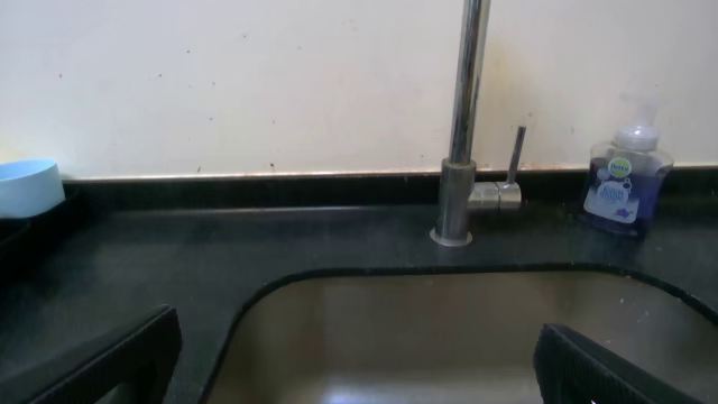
Where do I need to move, side to side and up and down, to be pointing at the steel sink basin near <450, 326>?
Answer: It needs 9.8 cm right and 23.4 cm down.
Which way, and how far, should the hand shift sideways to be centered on the tall faucet near <462, 124>?
Answer: 10.1 cm right, roughly.
What's the remaining forward stroke to the tall faucet near <462, 124>?
Answer: Approximately 29.3 cm.
Along the approach direction, how far must the gripper still advance to reach the steel sink basin near <450, 326>?
Answer: I'd say 22.1 cm.
